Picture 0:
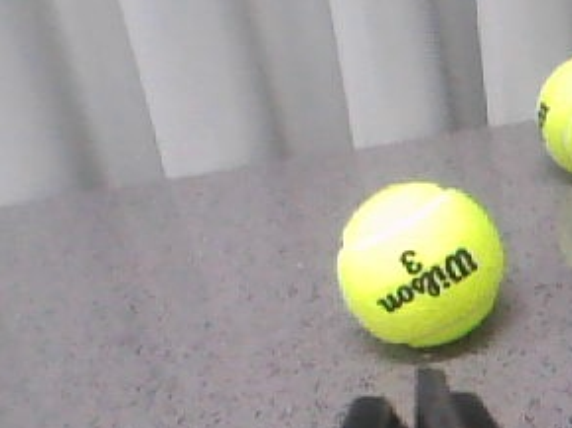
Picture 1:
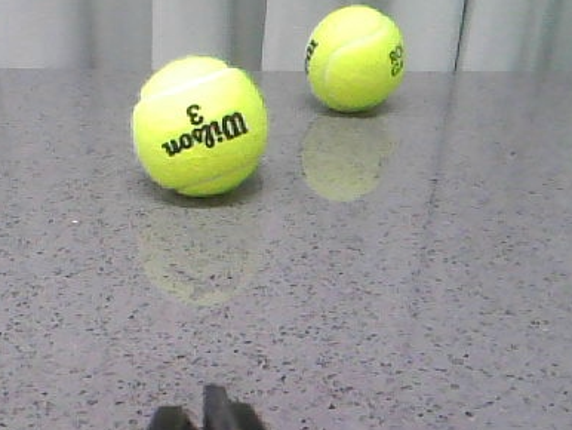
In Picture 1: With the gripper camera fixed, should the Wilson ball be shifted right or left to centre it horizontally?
right

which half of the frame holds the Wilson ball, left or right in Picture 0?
right

